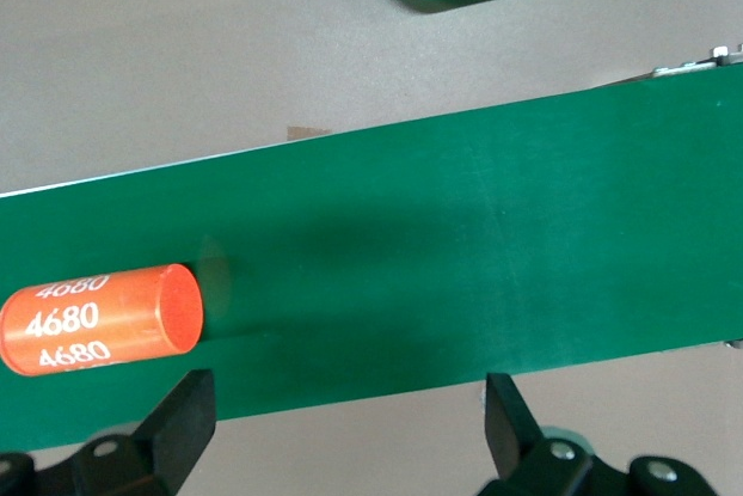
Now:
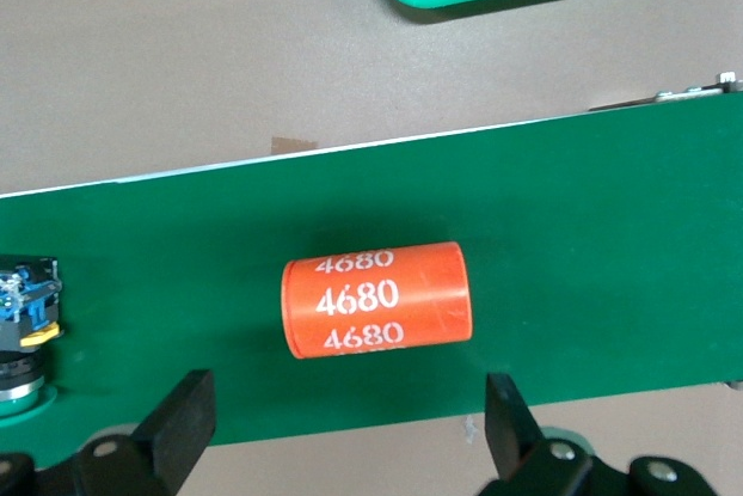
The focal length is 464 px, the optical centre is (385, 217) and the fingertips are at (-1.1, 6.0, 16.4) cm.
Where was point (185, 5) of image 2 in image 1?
[201, 3]
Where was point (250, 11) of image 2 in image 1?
[263, 7]
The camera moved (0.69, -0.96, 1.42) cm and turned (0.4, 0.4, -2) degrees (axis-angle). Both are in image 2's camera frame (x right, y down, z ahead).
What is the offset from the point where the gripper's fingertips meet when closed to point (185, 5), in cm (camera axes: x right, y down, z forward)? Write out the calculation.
Same point in image 1: (201, 3)
Lens distortion: small
With the camera's turn undone = (201, 3) rotated by (-0.4, -0.4, 2) degrees = (205, 0)
Parallax in x = 205 − 185 = 20 px
Pixels from centre = 205 − 385 = -180 px
Depth = (focal length × move right − pixels from centre × move ahead) / parallax = (464 × 0.69 − (-180) × 1.42) / 20 = (320.16 − (-255.6)) / 20 = 575.76 / 20 = 28.8 cm
Right of the camera ≈ -12.5 cm
Down from the camera ≈ -13.3 cm
Offset = (right, down, depth) − fingertips = (-12.5, -13.3, 28.8) − (-1.1, 6.0, 16.4) = (-11.4, -19.3, 12.4) cm
Between the fingers? no
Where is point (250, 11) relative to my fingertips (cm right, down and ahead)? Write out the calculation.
Same point in image 1: (263, 7)
Lens distortion: small
With the camera's turn undone = (263, 7) rotated by (-0.4, -0.4, 2) degrees = (267, 6)
Parallax in x = 267 − 250 = 17 px
Pixels from centre = 267 − 385 = -118 px
Depth = (focal length × move right − pixels from centre × move ahead) / parallax = (464 × 0.69 − (-118) × 1.42) / 17 = (320.16 − (-167.56)) / 17 = 487.72 / 17 = 28.7 cm
Right of the camera ≈ -8.4 cm
Down from the camera ≈ -12.9 cm
Offset = (right, down, depth) − fingertips = (-8.4, -12.9, 28.7) − (-1.1, 6.0, 16.4) = (-7.3, -18.9, 12.3) cm
Between the fingers? no
